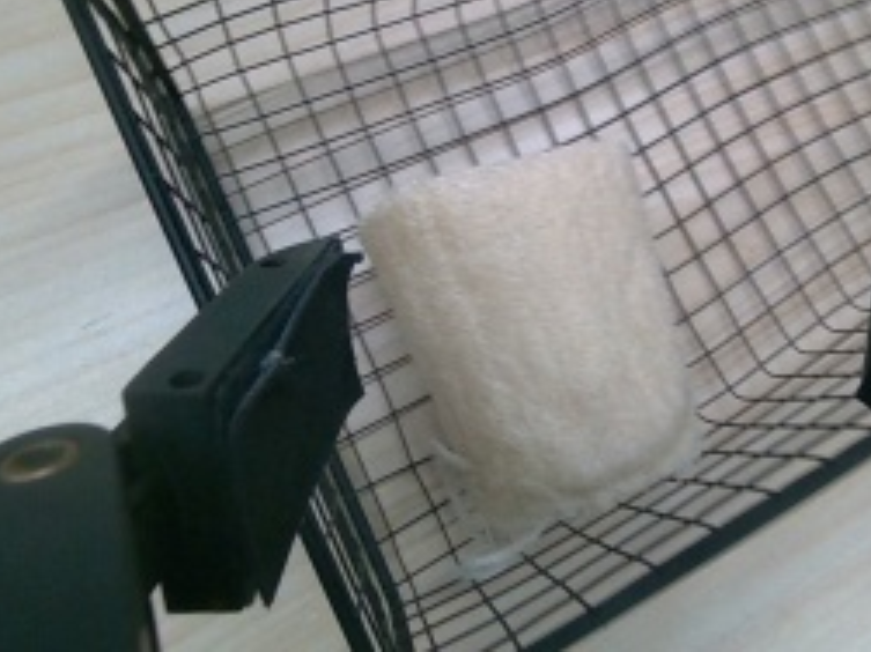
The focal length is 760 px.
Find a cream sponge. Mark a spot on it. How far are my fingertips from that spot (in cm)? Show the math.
Where the fingertips would meet: pixel (602, 286), depth ≈ 11.4 cm
Cream sponge: pixel (532, 324), depth ≈ 15.0 cm
Ahead = object depth − fingertip depth = 15.0 − 11.4 = 3.6 cm
Right of the fingertips ≈ -1.1 cm
Down from the fingertips ≈ 1.0 cm
Distance = √(ahead² + right² + down²) = √(3.6² + (-1.1)² + 1.0²) = 3.9 cm
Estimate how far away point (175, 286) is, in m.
0.196
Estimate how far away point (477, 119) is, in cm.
22.6
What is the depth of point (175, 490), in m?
0.067
